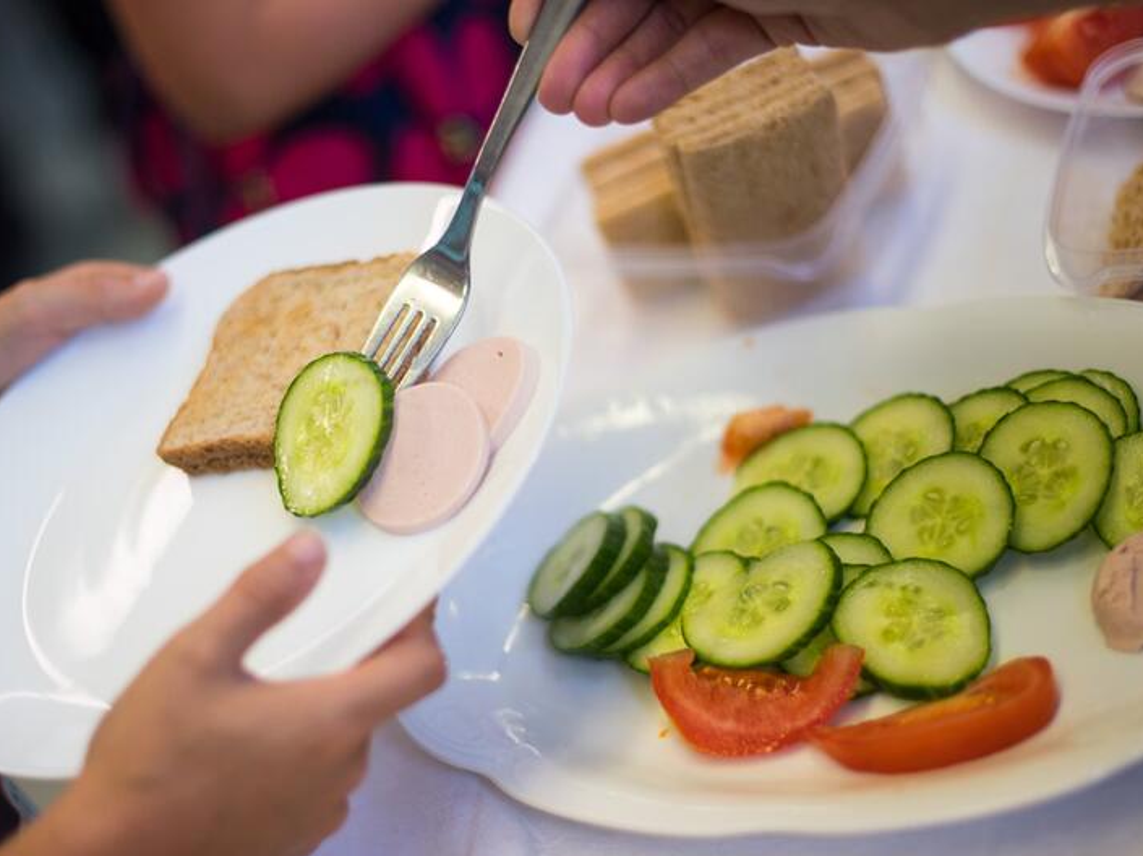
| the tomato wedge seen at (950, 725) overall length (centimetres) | 6 |
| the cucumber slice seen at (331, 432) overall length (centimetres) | 5 |
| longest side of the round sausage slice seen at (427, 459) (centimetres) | 5 |
